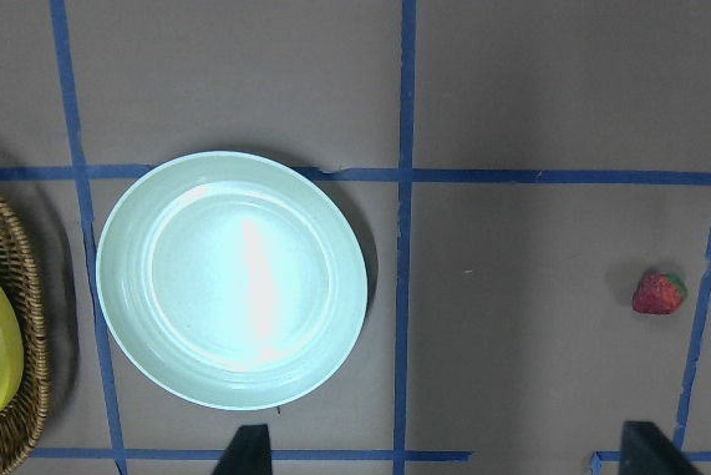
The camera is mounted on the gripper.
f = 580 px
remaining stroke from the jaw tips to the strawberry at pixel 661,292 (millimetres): 278
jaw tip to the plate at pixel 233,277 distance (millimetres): 325
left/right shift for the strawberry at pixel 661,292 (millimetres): right by 174
